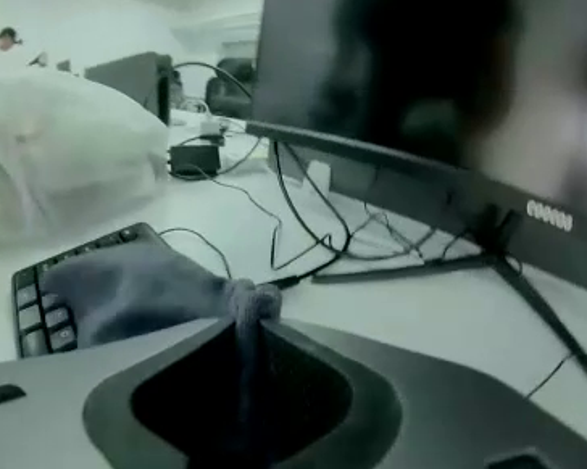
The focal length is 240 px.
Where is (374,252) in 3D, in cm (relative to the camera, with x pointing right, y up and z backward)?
(9.2, -2.1, -27.9)

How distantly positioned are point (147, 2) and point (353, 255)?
5.556 metres

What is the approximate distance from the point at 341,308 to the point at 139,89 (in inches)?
31.17

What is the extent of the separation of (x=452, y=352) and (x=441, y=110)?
7.43 inches

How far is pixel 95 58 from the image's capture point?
2.557 meters

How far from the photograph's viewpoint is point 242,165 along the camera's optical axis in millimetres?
460

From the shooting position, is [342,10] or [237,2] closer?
[342,10]

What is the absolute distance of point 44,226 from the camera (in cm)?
17.3

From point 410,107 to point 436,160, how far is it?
49 millimetres

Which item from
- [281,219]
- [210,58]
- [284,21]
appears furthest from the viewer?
[210,58]

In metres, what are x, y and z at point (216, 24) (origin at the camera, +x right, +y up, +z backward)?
(-1.213, 3.609, -3.119)

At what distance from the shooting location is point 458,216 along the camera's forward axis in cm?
30.1

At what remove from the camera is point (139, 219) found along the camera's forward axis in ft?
0.855

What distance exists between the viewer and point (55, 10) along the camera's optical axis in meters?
1.614

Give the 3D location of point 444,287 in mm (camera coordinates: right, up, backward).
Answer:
(153, -57, -237)

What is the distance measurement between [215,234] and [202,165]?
0.185m

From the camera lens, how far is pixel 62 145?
16.3 cm

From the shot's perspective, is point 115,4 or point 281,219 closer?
point 281,219

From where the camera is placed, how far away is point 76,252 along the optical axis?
0.170 metres

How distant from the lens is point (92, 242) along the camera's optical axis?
183mm

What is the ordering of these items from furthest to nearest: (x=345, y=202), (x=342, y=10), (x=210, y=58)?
(x=210, y=58), (x=345, y=202), (x=342, y=10)

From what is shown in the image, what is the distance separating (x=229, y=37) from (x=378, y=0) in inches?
191.61
